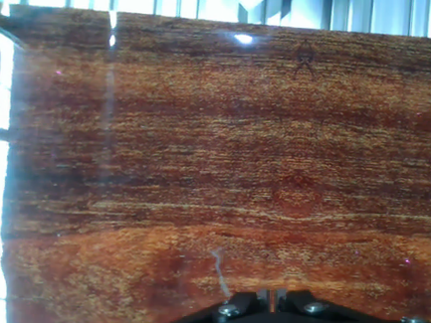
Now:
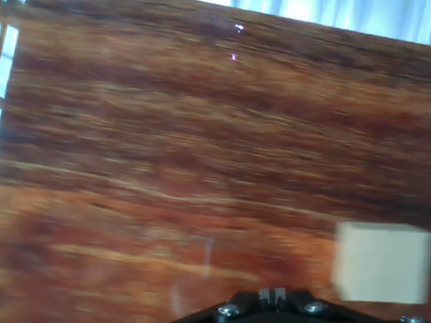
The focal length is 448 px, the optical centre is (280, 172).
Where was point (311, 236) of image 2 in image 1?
[429, 240]
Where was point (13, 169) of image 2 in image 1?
[142, 211]
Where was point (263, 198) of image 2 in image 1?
[379, 209]
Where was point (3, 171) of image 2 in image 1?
[132, 214]
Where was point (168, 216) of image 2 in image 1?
[292, 237]
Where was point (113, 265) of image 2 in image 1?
[247, 292]
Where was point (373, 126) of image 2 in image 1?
out of view
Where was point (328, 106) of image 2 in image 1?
[429, 114]
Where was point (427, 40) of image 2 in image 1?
out of view
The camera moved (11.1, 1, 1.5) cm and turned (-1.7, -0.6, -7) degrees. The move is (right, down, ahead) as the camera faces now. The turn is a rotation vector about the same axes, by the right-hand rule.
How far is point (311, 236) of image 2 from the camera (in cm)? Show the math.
Same point in image 1: (429, 240)
Lens distortion: small
Corrected for the turn = (429, 240) rotated by (1.7, 0.6, 7) degrees = (425, 245)
Parallax in x = 425 - 311 = 114 px
Pixels from centre = 425 - 280 = 145 px
Depth = (focal length * move right - pixels from centre * move ahead) / parallax = (448 * 11.1 - 145 * 1.5) / 114 = (4972.8 - 217.5) / 114 = 4755.3 / 114 = 41.7 cm
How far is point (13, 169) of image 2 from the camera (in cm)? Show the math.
Same point in image 1: (142, 211)
Lens distortion: small
Corrected for the turn = (142, 211) rotated by (1.7, 0.6, 7) degrees = (144, 181)
Parallax in x = 144 - 13 = 131 px
Pixels from centre = 144 - 280 = -136 px
Depth = (focal length * move right - pixels from centre * move ahead) / parallax = (448 * 11.1 - (-136) * 1.5) / 131 = (4972.8 - (-204)) / 131 = 5176.8 / 131 = 39.5 cm
